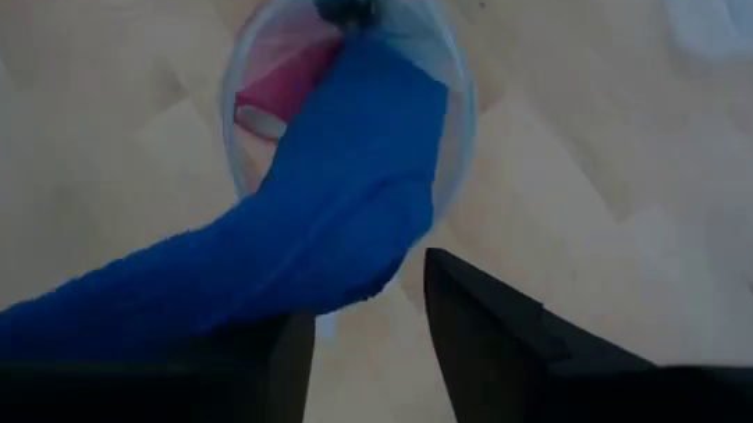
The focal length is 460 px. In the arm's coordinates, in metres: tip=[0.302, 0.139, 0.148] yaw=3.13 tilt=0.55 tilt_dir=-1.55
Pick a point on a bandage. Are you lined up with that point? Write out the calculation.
Bandage: pixel (323, 227)
Where the gripper would land: (372, 265)
Gap right in the picture ≈ -0.011 m
Gap up in the picture ≈ 0.007 m
Picture right, in the arm's axes = (cos(yaw), sin(yaw)) = (cos(3.13), sin(3.13)) = (-1.000, 0.012)
Picture up, in the arm's axes = (-sin(yaw), cos(yaw)) = (-0.012, -1.000)
Move = gap right · picture right + gap up · picture up = -0.011 · (-1.000, 0.012) + 0.007 · (-0.012, -1.000) = (0.011, -0.007) m
Target = tip + move = (0.302, 0.139) + (0.011, -0.007) = (0.313, 0.132) m
Distance to move = √(0.011² + (-0.007)²) = 0.013 m
Lined up (within 0.02 m)? 0.013 < 0.02, so yes
